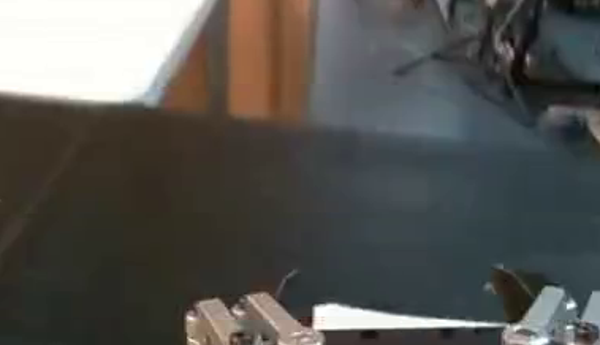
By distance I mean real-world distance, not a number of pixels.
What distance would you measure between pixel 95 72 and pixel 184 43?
0.351ft

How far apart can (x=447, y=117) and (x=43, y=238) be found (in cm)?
193.9

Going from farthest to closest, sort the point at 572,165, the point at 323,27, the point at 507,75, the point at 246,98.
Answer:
the point at 323,27
the point at 507,75
the point at 246,98
the point at 572,165

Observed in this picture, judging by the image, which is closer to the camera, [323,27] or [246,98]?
[246,98]

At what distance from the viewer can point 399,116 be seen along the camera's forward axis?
81.68 inches

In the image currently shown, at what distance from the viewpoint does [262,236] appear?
32.0cm

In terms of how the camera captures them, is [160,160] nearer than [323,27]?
Yes

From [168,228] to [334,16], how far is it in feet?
9.06

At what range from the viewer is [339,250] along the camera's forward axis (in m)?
0.31

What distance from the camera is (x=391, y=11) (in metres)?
3.06

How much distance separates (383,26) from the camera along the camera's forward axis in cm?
285.5

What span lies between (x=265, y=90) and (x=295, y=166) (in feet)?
2.07

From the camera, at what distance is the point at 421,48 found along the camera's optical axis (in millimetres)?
2639

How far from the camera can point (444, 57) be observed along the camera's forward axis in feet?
8.34

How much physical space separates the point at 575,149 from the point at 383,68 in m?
0.93

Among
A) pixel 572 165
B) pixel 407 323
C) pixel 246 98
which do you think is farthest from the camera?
pixel 246 98

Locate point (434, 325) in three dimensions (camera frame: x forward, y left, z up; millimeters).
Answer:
(276, -73, -82)

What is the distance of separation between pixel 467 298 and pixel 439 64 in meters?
2.35

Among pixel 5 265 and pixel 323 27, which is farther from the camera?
pixel 323 27

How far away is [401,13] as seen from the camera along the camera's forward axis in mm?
3047

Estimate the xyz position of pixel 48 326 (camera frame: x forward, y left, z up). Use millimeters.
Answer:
(266, 117, -72)

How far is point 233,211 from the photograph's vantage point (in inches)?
13.21

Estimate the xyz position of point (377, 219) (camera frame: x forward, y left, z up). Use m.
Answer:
(0.338, -0.051, -0.030)
